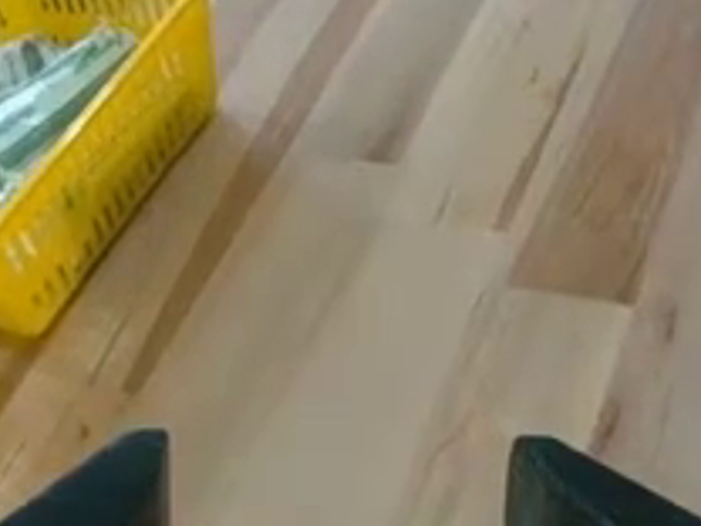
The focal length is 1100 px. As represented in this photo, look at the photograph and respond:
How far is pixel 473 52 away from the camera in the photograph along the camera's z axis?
1.384 feet

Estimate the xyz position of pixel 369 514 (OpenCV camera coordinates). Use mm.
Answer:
(4, 68, 293)

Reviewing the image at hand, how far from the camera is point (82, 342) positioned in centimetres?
36.1

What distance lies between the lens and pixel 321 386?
327 mm

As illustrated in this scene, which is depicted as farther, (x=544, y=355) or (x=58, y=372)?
(x=58, y=372)

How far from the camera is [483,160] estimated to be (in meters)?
0.379

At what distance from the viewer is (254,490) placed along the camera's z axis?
1.002 feet

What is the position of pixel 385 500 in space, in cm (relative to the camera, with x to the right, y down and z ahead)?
(0.9, 6.4, 29.5)

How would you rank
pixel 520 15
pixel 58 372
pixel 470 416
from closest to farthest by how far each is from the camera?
pixel 470 416 < pixel 58 372 < pixel 520 15

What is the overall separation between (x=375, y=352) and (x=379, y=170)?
0.082 metres

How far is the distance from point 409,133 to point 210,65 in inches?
3.26

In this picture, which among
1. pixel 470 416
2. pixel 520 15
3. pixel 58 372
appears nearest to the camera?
pixel 470 416

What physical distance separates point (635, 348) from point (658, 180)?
0.068m

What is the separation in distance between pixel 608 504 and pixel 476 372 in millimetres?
228

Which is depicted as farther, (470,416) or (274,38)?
(274,38)

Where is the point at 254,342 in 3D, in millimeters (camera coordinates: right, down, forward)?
(-31, 25, 344)

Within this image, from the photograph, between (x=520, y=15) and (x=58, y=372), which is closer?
(x=58, y=372)

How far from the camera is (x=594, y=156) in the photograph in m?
0.368

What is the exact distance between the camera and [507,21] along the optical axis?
0.431 meters

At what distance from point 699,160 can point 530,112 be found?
2.40 inches

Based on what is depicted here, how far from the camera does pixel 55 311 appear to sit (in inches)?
14.44

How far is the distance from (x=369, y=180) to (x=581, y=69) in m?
0.087

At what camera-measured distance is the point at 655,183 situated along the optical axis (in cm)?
35.4
